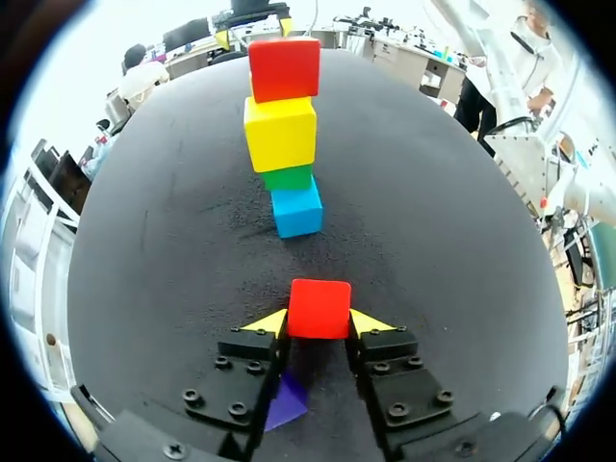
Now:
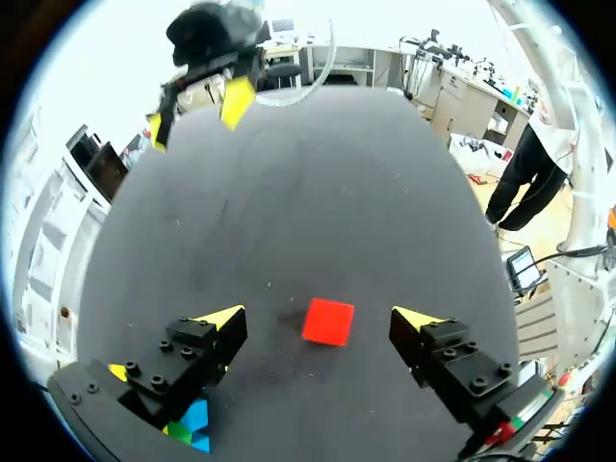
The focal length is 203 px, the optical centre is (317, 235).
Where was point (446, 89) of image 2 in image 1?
[379, 56]
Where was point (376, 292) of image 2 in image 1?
[379, 106]
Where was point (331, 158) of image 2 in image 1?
[322, 72]
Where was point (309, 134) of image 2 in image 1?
hidden
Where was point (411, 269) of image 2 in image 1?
[391, 102]
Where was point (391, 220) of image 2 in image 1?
[370, 89]
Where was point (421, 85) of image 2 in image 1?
[355, 57]
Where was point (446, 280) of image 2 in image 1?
[413, 108]
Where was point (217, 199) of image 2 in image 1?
hidden
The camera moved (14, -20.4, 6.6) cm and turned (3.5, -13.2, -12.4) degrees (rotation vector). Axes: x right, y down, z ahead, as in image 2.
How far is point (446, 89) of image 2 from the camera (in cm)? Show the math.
In image 1: (379, 56)
Lens distortion: too large to triangulate
Estimated depth: about 113.7 cm
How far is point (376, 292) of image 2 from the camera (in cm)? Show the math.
In image 1: (379, 106)
Lens distortion: too large to triangulate
Estimated depth: about 17.0 cm
